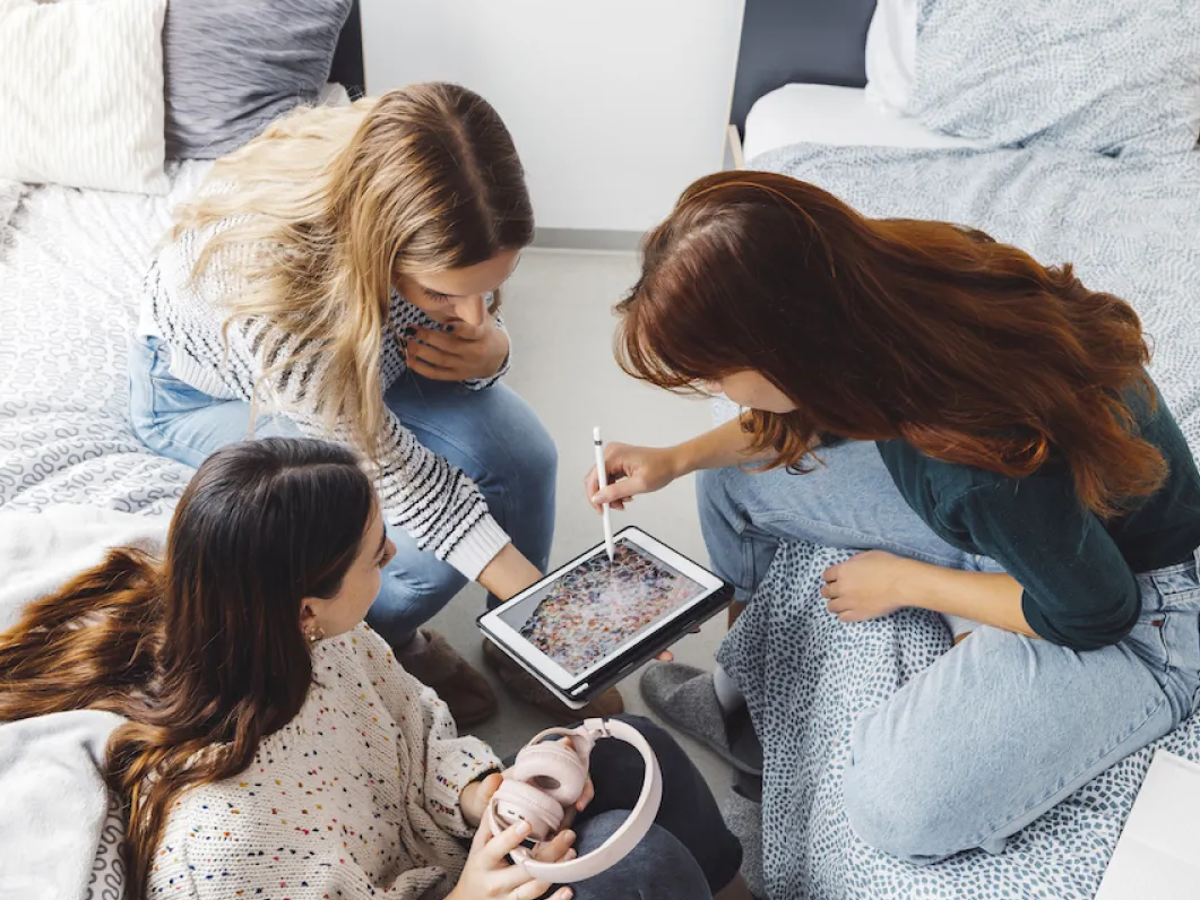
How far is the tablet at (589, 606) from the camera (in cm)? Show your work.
Edge pixels: (522, 669), (684, 555)
Real size ≈ 21.6 cm
Size in pixels = √((684 − 522)² + (669 − 555)²) = 198 px
Focal length ≈ 1170 px
Distance = focal length × real size ÷ size in pixels = 1170 × 21.6 ÷ 198 = 127.6 cm
